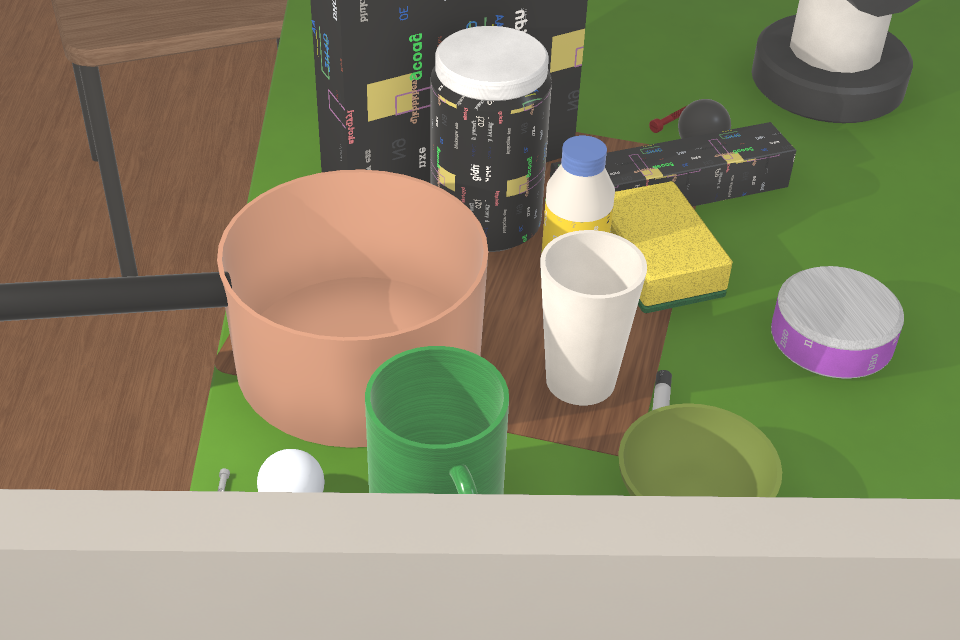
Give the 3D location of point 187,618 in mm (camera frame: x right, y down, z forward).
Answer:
(-79, 81, 357)

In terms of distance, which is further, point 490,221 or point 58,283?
point 490,221

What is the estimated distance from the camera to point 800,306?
896 millimetres

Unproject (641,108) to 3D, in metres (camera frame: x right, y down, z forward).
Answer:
(0.139, -0.182, 1.135)

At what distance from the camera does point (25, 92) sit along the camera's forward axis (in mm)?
2721

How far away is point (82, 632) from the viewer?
361mm

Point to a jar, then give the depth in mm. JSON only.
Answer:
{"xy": [492, 128], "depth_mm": 903}

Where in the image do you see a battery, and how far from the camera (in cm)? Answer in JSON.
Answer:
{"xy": [662, 389], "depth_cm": 86.7}

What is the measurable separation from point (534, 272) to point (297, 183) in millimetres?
191

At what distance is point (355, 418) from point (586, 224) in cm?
21.7

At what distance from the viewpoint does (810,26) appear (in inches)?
43.77

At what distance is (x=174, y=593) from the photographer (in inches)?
13.77

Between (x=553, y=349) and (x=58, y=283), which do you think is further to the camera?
(x=553, y=349)

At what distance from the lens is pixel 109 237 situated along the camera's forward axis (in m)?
2.379

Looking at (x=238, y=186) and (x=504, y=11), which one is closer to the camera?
(x=504, y=11)

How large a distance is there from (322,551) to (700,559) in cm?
9.8

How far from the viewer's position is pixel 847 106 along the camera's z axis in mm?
1111

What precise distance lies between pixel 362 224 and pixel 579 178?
0.155 meters

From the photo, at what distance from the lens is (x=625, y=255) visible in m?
0.837
